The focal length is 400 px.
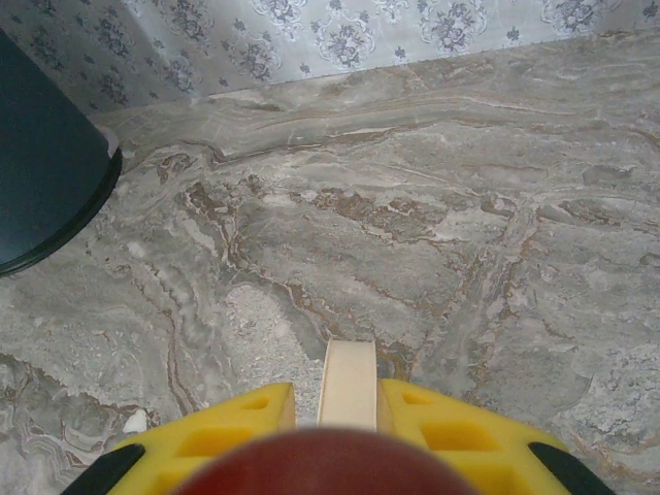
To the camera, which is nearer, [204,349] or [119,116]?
[204,349]

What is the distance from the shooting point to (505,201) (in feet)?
1.03

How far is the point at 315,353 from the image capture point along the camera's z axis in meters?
0.29

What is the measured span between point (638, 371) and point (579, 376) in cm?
3.1

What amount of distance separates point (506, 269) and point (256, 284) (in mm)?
196

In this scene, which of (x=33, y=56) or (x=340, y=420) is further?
(x=33, y=56)

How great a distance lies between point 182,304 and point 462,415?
0.32m

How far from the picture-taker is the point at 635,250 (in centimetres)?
26.5

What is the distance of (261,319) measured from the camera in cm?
31.9

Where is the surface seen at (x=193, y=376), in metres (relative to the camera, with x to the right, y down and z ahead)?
(-0.106, 0.099, 0.307)

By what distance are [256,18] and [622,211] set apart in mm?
405

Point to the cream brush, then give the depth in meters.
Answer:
[350, 376], 0.097 meters

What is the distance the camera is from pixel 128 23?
47.9cm

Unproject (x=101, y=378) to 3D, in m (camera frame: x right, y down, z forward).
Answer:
(-0.190, 0.109, 0.331)

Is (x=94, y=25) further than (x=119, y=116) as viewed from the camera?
No

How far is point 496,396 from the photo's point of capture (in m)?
0.24

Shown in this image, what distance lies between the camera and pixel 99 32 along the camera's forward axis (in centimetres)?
49.7

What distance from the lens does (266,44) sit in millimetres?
470
